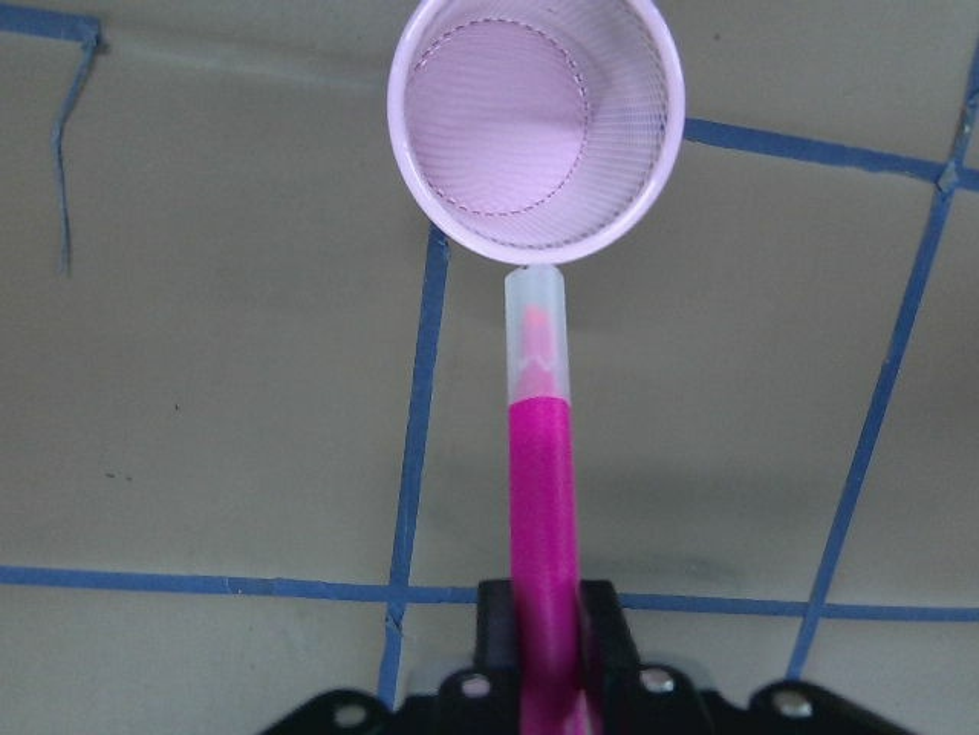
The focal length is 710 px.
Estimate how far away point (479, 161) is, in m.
0.30
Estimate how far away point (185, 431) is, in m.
0.33
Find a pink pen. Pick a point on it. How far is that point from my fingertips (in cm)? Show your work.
Where the fingertips would meet: at (544, 624), depth: about 16.0 cm
Pink pen: at (542, 470), depth: about 15.5 cm
Forward = object depth - fingertip depth = 15.5 - 16.0 = -0.5 cm
Right of the fingertips: about -0.1 cm
Down from the fingertips: about -3.5 cm
Straight-line distance = sqrt(forward^2 + right^2 + down^2) = sqrt((-0.5)^2 + (-0.1)^2 + (-3.5)^2) = 3.5 cm
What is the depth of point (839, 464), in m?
0.38
